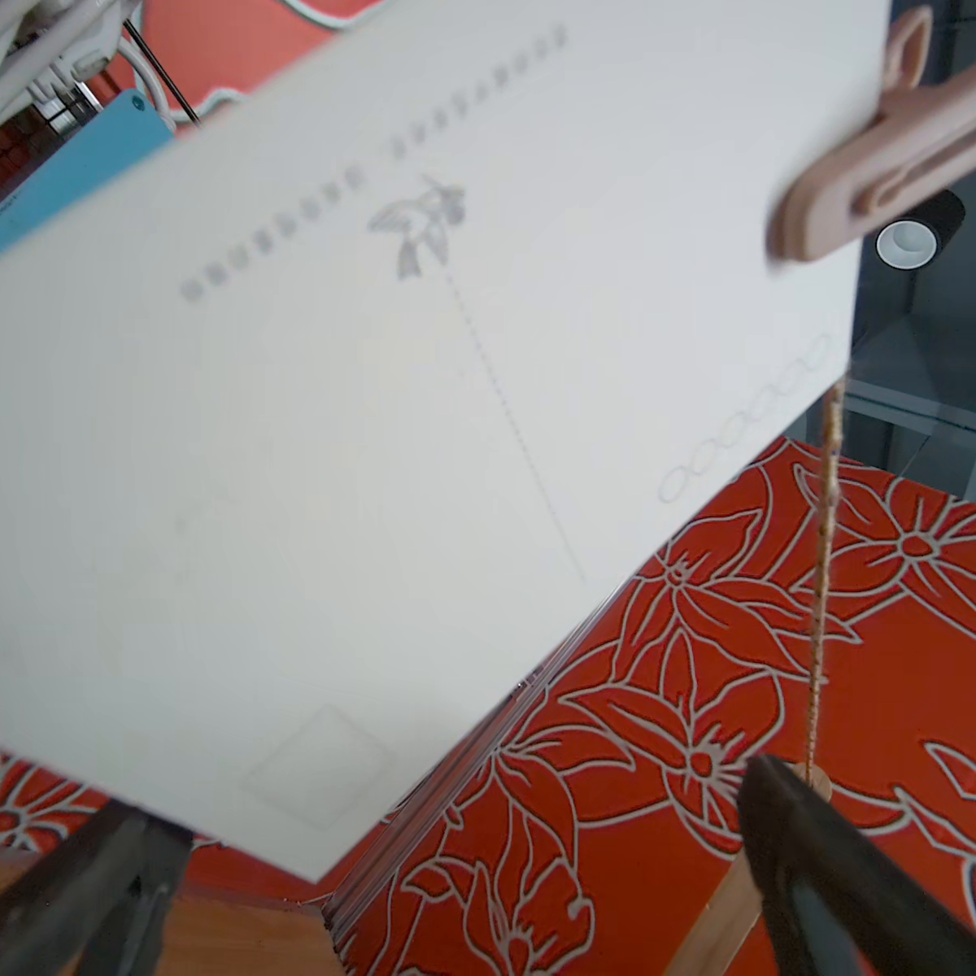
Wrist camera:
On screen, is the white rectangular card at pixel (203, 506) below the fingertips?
No.
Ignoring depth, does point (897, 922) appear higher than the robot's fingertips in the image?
No.
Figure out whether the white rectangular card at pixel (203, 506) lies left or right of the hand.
Left.
